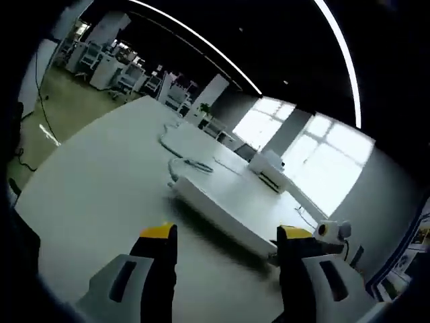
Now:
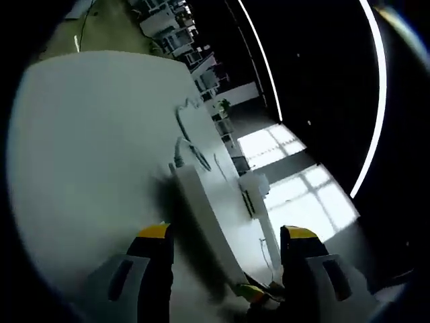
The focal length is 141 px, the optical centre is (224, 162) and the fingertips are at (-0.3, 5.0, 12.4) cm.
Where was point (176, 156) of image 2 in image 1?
[172, 175]
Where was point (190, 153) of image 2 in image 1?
[186, 166]
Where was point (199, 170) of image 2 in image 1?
[200, 177]
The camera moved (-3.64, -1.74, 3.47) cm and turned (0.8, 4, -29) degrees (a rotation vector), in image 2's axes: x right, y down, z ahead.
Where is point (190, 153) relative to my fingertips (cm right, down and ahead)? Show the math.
Match in image 1: (186, 166)
Lens distortion: too large to triangulate
Depth by eye ≈ 33.2 cm
Right of the camera ≈ -8.2 cm
Down from the camera ≈ -2.1 cm
Offset = (right, down, depth) - fingertips = (-8.2, -2.1, 33.2) - (-0.3, 5.0, 12.4) = (-7.9, -7.1, 20.8) cm
Between the fingers? no
